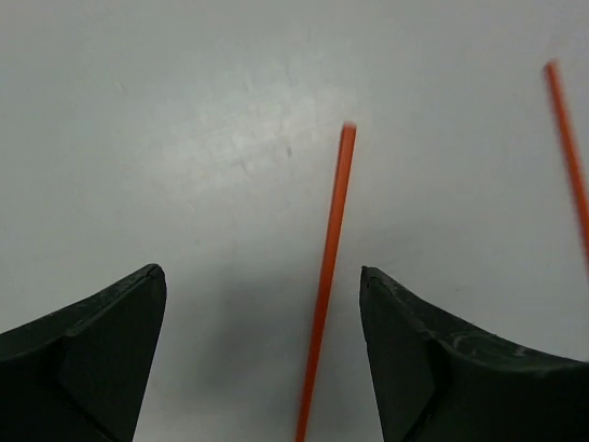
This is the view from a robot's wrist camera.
(1) Say the depth of the spot at pixel (161, 433).
A. 95 cm B. 45 cm C. 21 cm D. 10 cm
Solution: C
(2) Find the depth of the spot at pixel (375, 422).
A. 15 cm B. 22 cm
Solution: B
(3) Please report the distance between the lens and the spot at pixel (216, 219).
A. 95 cm B. 35 cm C. 57 cm D. 21 cm
Solution: D
(4) What's the depth of the spot at pixel (303, 412) in this frame?
A. 22 cm B. 5 cm C. 10 cm
Solution: A
